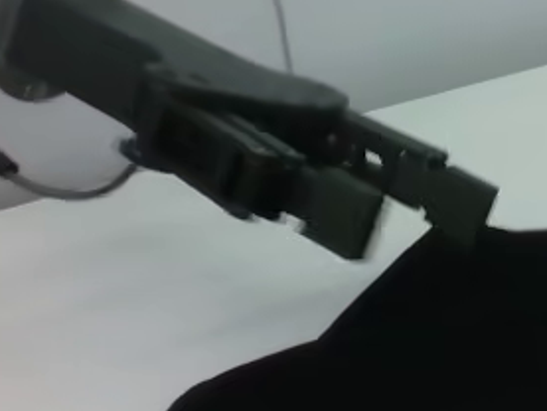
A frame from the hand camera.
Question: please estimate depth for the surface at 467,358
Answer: 18.7 in

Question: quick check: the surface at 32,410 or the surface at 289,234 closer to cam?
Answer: the surface at 32,410

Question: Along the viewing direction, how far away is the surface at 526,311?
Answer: 19.6 in

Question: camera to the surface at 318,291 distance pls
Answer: 22.3 in

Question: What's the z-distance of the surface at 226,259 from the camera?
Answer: 24.2 in

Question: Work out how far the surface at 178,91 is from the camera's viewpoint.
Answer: 14.9 in

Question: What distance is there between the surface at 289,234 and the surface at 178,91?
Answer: 10.1 in

